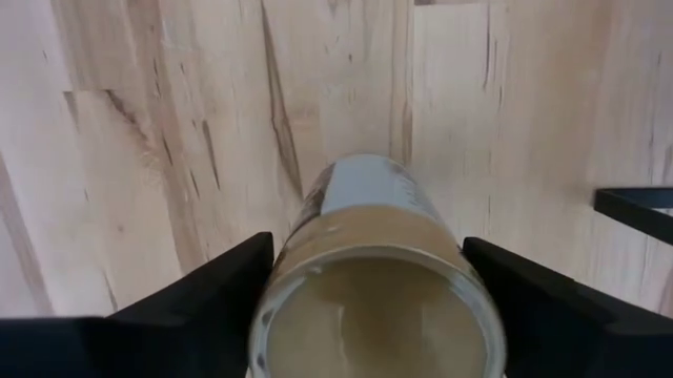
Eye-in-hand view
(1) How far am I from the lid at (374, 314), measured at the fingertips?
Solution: 3.5 cm
